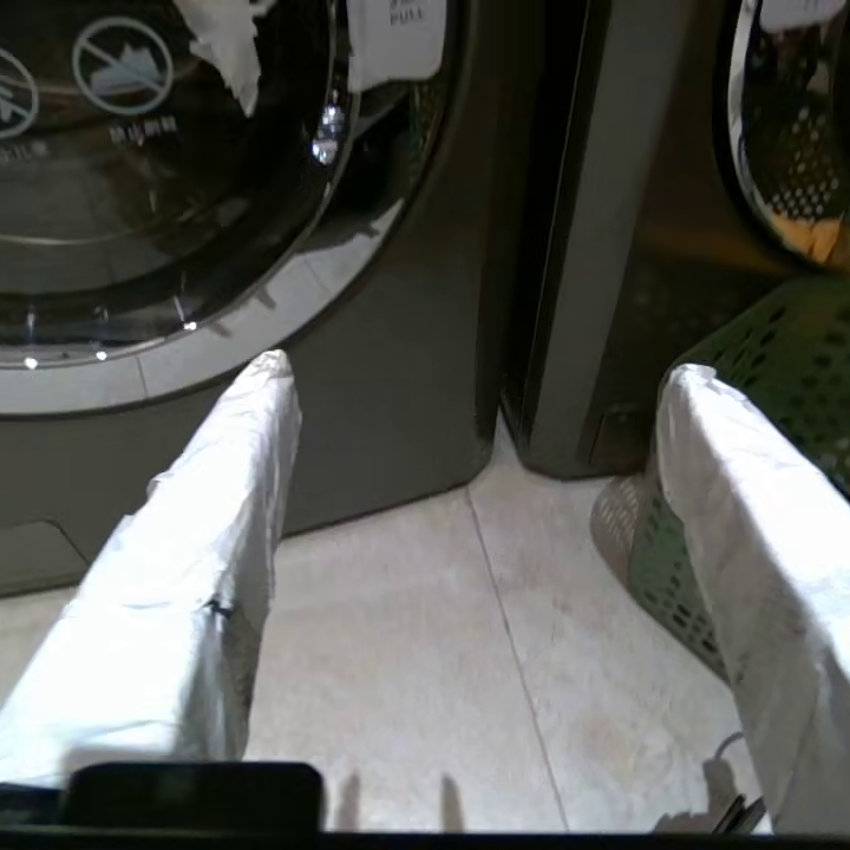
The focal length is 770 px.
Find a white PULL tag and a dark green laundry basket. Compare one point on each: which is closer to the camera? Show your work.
White PULL tag: at (391, 51), depth ≈ 44.2 cm
Dark green laundry basket: at (848, 355), depth ≈ 72.0 cm
Compare the depths: 44.2 < 72.0
Closer: white PULL tag
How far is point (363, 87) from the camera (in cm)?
45.7
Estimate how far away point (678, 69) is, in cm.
49.0
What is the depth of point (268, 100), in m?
0.45
